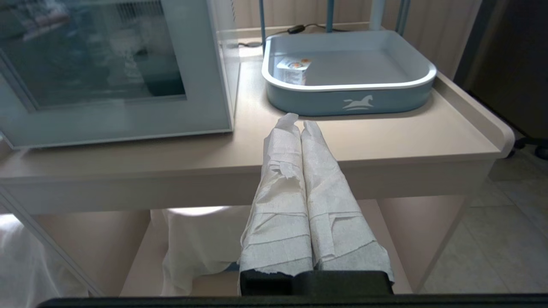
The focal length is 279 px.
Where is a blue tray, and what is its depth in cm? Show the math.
Location: (351, 97)
Opposite edges: (262, 75), (435, 67)
Apparent span = √((435 − 262)² + (75 − 67)²) = 173 px
True span ≈ 34.6 cm
Distance = focal length × true span / apparent span = 279 × 34.6 / 173 = 55.8 cm
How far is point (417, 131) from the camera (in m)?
0.49
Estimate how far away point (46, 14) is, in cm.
37.4
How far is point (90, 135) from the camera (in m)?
0.47
